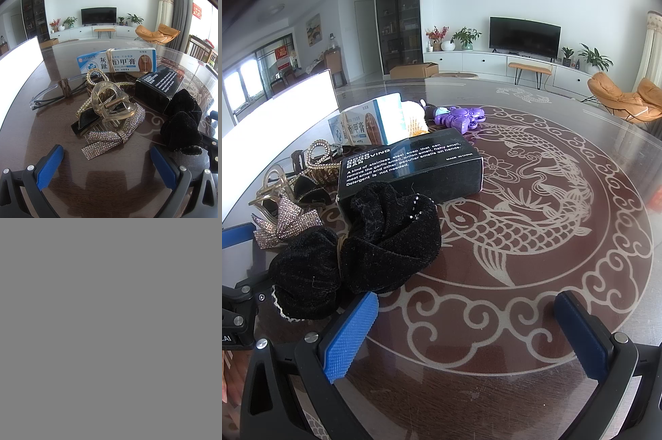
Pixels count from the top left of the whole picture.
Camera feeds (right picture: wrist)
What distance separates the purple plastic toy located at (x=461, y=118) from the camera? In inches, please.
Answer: About 9.6 in
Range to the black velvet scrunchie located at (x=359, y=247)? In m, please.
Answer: About 0.107 m
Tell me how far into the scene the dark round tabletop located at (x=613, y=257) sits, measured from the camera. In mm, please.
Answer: About 130 mm
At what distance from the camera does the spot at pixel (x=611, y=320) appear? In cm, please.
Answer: About 9.9 cm
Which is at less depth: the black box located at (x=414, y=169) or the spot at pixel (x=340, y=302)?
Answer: The spot at pixel (x=340, y=302)
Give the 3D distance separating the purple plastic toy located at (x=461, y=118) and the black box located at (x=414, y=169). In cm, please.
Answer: About 13.6 cm
